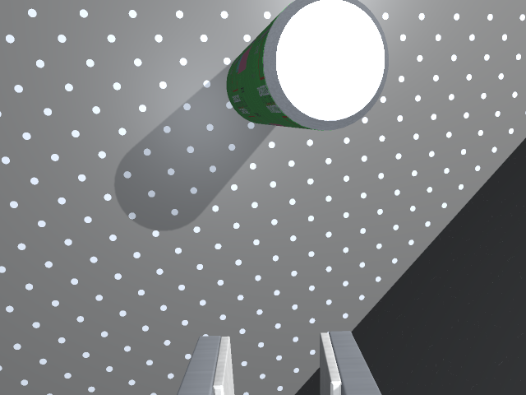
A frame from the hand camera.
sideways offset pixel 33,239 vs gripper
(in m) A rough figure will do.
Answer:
0.16 to the left
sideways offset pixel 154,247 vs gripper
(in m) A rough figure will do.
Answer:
0.08 to the left
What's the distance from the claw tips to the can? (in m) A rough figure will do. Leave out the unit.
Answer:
0.11
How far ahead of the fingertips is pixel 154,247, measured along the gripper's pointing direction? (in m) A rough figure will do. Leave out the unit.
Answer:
0.18
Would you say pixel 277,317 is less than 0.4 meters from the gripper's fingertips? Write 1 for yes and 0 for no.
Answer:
1
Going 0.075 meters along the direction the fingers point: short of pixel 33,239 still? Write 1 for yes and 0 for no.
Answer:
1
